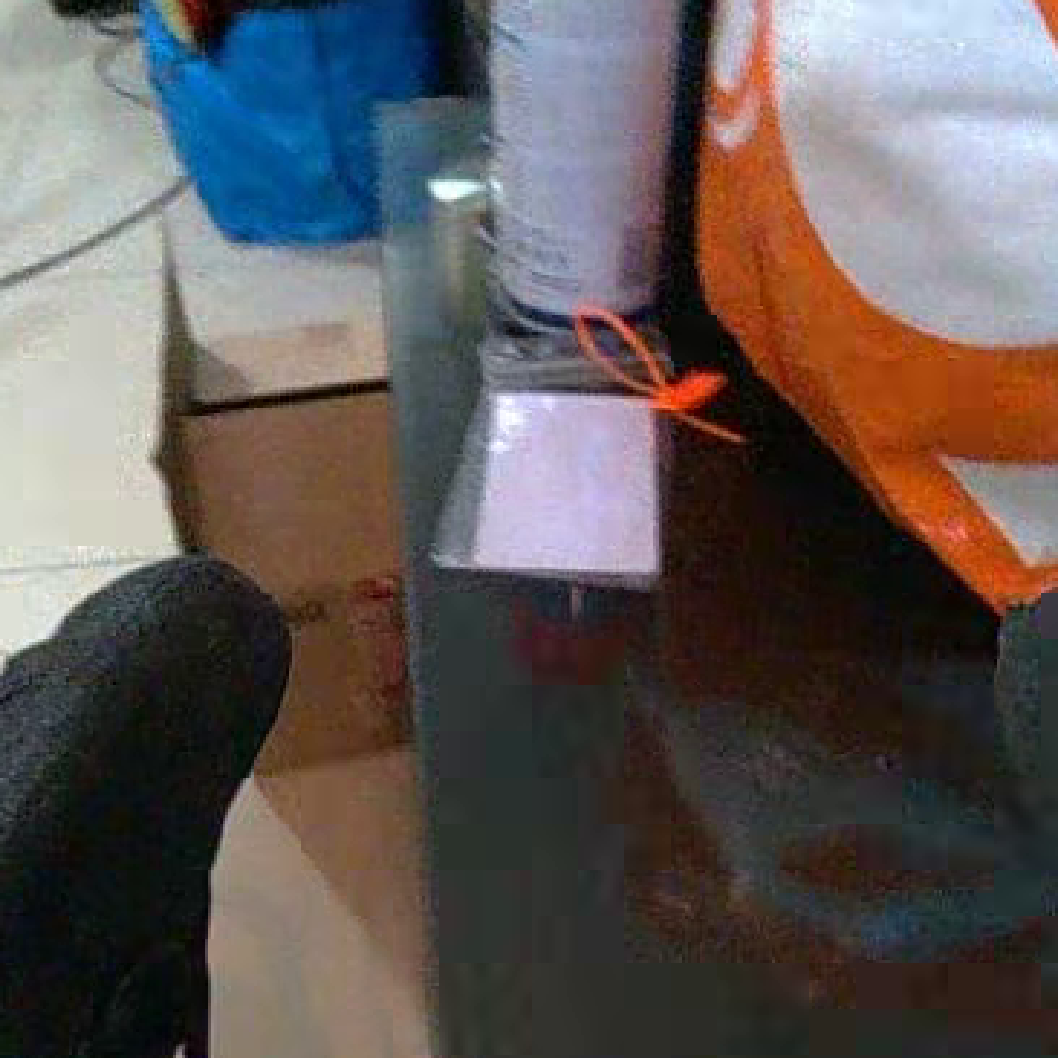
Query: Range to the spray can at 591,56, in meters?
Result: ~0.34 m
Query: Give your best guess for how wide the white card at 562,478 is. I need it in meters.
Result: ~0.05 m
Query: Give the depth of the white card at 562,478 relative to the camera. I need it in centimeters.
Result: ~36 cm
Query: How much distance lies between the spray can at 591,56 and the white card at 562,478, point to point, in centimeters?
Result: ~13 cm
